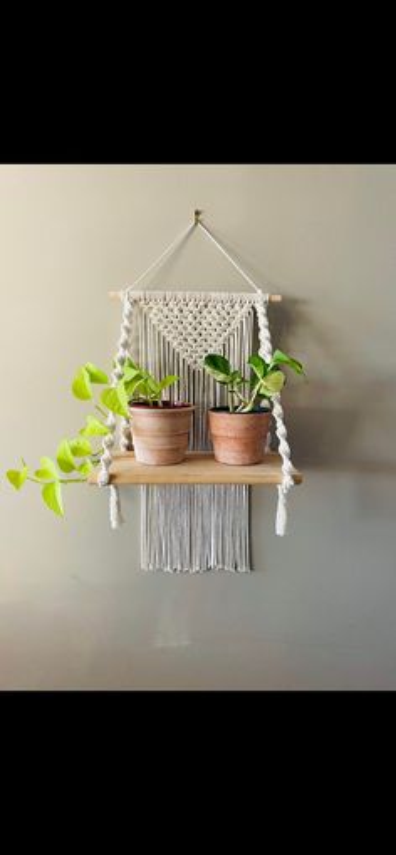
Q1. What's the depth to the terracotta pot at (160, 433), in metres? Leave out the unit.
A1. 1.015

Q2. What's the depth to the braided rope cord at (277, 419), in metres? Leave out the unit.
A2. 1.040

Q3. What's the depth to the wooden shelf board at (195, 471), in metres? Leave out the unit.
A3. 1.008

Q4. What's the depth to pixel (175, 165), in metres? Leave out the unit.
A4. 1.143

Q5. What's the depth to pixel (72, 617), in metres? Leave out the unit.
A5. 1.267

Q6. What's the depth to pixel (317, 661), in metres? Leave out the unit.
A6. 1.281

